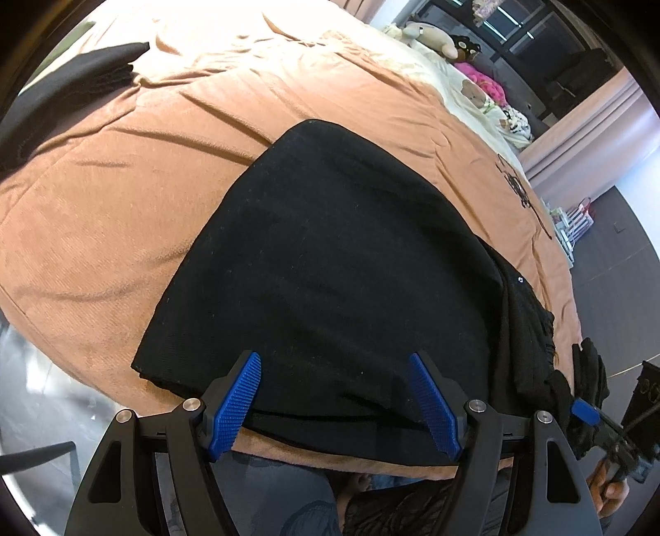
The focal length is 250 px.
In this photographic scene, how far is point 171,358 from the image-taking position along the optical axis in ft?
0.302

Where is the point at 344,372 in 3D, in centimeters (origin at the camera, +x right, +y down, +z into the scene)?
(0.6, 4.6, 12.7)

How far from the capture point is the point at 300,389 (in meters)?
0.115

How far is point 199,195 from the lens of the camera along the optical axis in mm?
163

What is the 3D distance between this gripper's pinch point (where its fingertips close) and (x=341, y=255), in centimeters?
6.3

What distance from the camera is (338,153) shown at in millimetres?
212

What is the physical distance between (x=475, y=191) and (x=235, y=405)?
0.521m

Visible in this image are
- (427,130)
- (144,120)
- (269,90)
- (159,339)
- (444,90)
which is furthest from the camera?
(444,90)

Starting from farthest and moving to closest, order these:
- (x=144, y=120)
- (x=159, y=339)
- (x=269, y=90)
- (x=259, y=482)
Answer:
(x=269, y=90) > (x=144, y=120) > (x=259, y=482) > (x=159, y=339)

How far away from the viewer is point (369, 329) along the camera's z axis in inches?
5.83

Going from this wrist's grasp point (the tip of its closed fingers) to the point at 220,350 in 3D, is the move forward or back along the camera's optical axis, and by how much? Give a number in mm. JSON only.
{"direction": "back", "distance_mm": 26}

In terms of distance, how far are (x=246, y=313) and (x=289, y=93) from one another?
0.326 m

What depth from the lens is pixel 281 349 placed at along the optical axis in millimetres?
119

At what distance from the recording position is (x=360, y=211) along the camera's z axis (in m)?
0.194

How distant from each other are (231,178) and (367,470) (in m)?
0.240

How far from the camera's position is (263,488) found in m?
0.120

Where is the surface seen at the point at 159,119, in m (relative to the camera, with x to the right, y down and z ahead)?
(-0.178, -0.171, 0.171)

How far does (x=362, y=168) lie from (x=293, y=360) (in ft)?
0.595

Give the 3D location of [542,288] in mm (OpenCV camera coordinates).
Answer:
(486, 7, 434)

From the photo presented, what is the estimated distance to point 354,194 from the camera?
0.199 m

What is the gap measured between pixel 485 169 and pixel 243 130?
577 millimetres

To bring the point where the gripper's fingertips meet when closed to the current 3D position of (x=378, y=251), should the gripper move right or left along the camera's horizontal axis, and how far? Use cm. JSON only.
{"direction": "right", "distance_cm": 3.4}

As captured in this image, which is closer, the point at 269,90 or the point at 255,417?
the point at 255,417

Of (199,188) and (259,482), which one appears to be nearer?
(259,482)

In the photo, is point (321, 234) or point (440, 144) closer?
point (321, 234)

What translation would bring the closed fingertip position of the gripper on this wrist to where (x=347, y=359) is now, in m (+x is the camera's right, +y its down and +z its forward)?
(0.009, 0.005, 0.001)

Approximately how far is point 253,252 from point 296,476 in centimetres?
15.0
